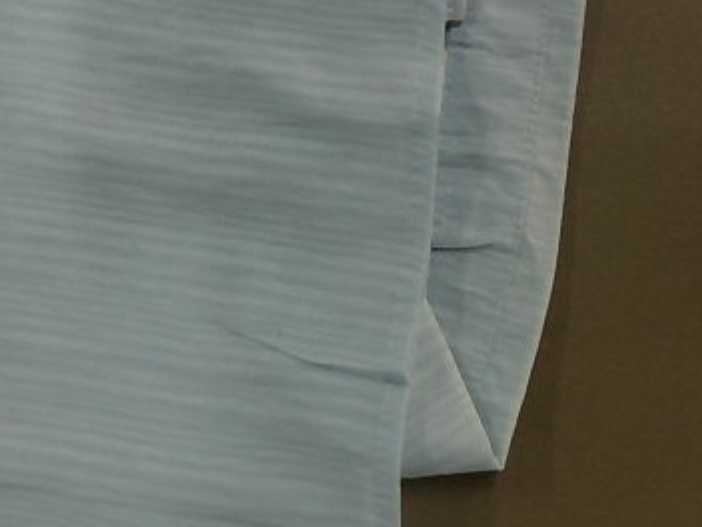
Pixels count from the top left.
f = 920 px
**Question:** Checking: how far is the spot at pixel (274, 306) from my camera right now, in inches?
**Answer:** Approximately 11.4 inches

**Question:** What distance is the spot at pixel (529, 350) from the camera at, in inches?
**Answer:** Approximately 11.0 inches

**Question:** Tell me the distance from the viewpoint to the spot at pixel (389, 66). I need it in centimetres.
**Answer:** Approximately 28.1 centimetres

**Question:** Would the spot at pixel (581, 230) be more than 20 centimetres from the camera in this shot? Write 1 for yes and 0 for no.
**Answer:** 1

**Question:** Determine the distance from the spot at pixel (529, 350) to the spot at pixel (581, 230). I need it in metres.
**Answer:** Approximately 0.040 metres

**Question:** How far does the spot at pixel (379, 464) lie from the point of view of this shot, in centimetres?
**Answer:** Approximately 28.8 centimetres

